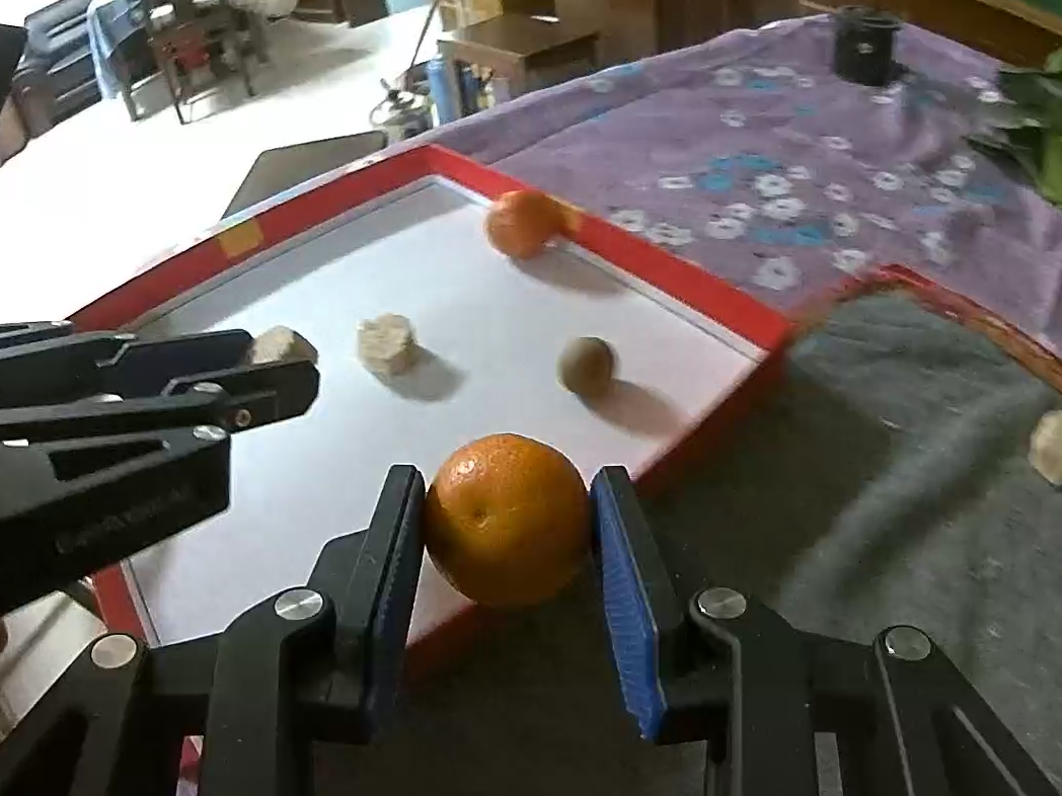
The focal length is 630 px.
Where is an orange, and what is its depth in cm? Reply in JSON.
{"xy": [510, 505], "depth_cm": 11.2}
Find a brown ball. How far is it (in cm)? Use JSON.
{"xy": [589, 360], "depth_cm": 23.7}
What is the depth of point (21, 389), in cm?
13.9
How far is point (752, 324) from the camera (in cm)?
24.6
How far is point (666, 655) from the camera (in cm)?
6.9
